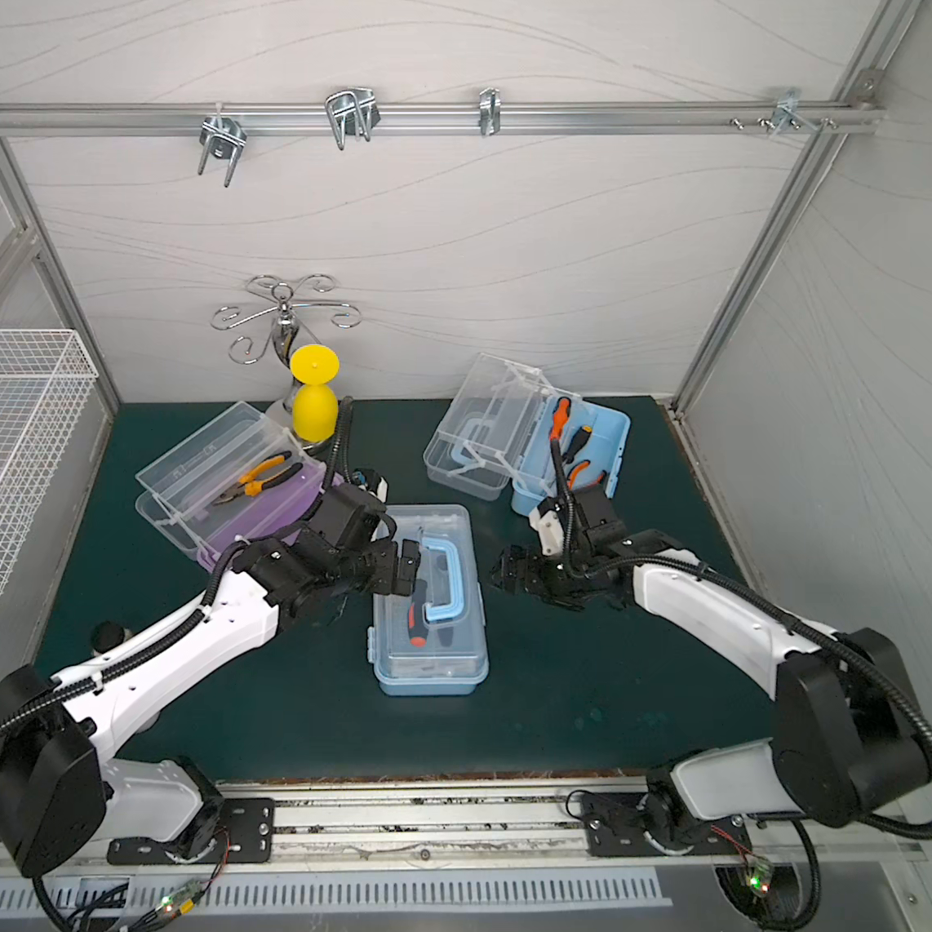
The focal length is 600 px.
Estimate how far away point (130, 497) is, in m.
1.006
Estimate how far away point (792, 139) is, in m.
0.888
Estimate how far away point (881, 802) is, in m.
0.432
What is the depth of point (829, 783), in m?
0.443
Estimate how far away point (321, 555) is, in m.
0.604
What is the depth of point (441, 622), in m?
0.807
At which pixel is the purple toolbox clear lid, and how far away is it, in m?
(241, 463), 0.998 m
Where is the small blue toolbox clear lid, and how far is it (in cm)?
(484, 443), 103.9 cm
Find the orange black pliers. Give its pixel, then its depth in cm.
(262, 477), 99.4 cm
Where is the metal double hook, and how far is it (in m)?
(353, 113), 0.784 m
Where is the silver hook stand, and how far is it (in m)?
(277, 326), 0.966 m
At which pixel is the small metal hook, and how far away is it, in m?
(490, 117), 0.801 m
